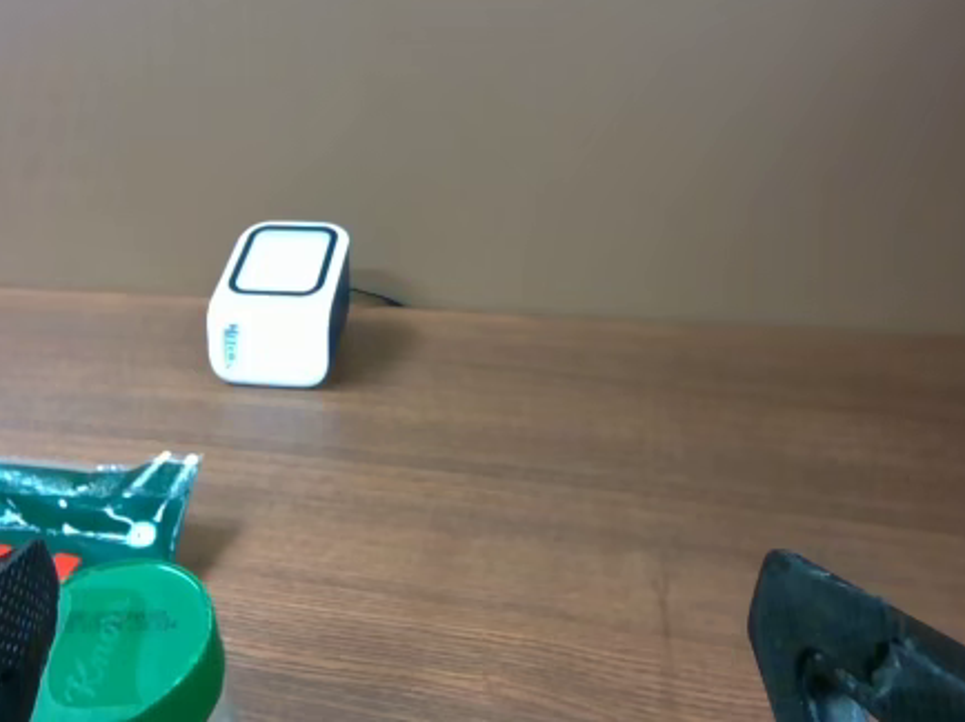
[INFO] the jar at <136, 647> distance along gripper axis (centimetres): 4
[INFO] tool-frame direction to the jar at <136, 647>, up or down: down
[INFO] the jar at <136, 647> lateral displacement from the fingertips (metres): 0.06 left
